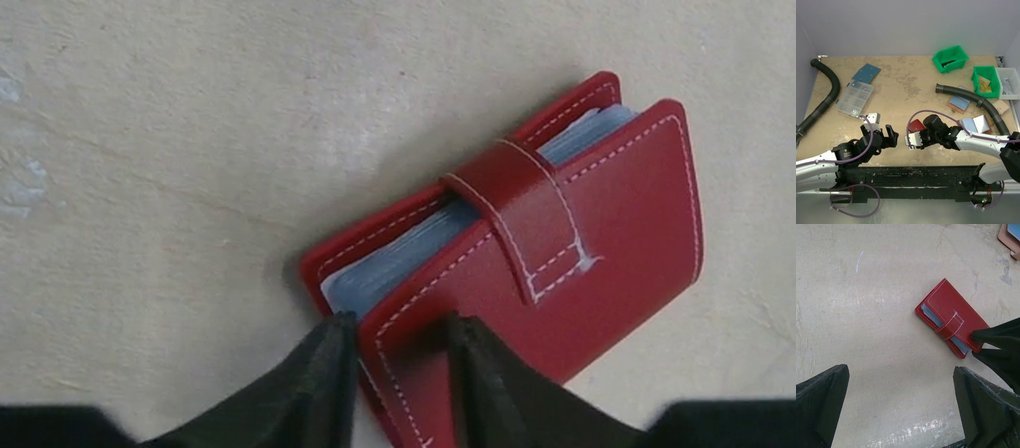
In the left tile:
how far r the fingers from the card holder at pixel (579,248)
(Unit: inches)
2.1 inches
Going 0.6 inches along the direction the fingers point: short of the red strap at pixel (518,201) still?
yep
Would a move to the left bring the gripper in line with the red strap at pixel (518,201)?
nope
